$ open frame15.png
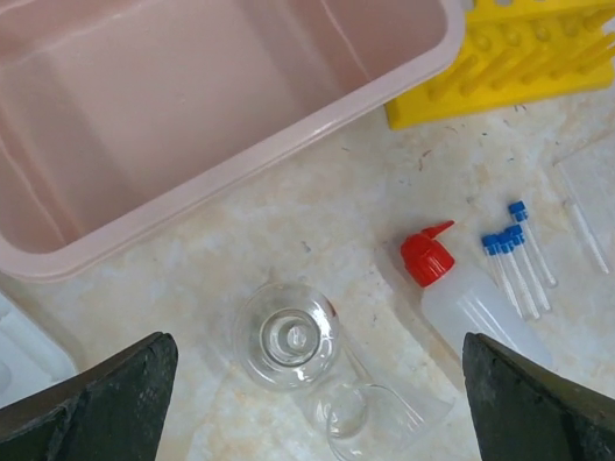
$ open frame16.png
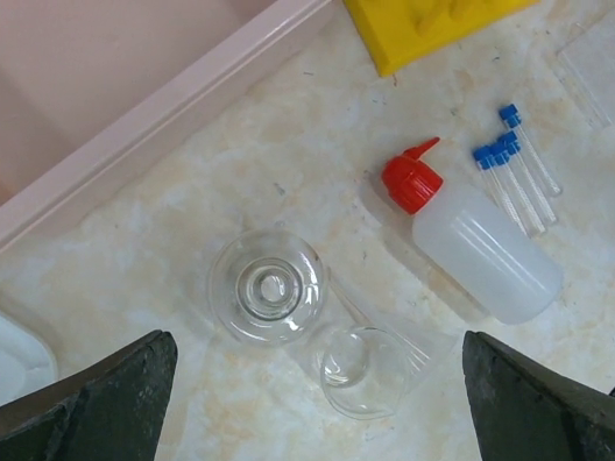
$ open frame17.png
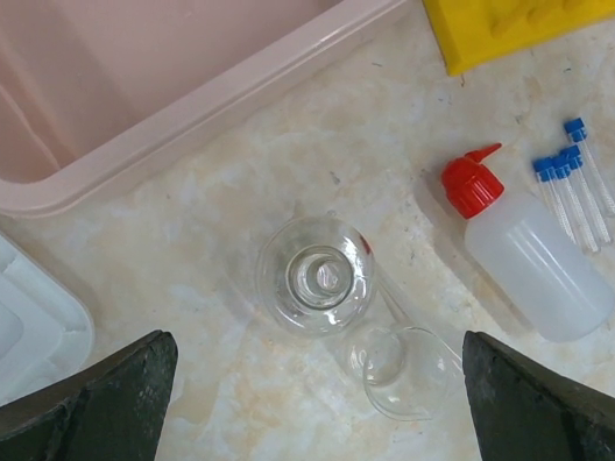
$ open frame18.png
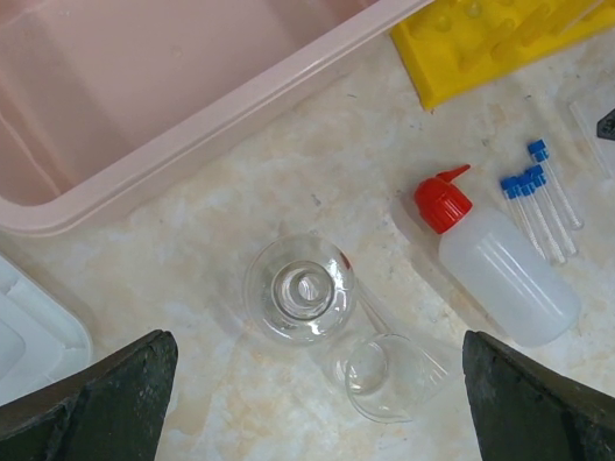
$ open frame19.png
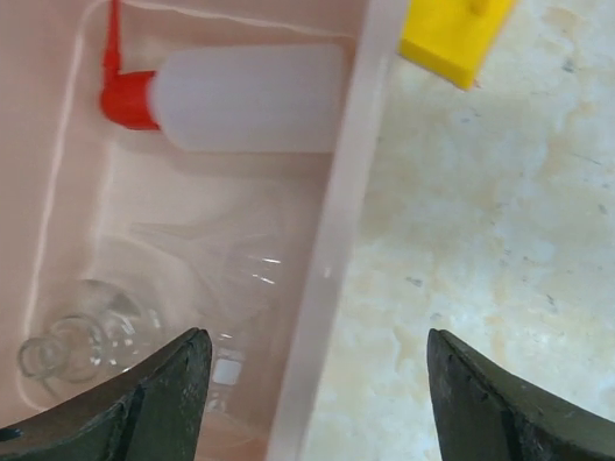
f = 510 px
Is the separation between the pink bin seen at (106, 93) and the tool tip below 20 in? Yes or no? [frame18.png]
Yes.
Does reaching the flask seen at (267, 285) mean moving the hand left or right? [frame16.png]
Left.
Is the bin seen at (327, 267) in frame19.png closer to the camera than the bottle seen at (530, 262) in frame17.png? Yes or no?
Yes.
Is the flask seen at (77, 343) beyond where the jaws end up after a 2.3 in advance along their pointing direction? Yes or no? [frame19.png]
Yes.
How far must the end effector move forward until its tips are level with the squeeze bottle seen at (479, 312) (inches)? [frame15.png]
5.8 in.
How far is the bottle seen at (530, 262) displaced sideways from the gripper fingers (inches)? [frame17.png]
5.7 in to the right.
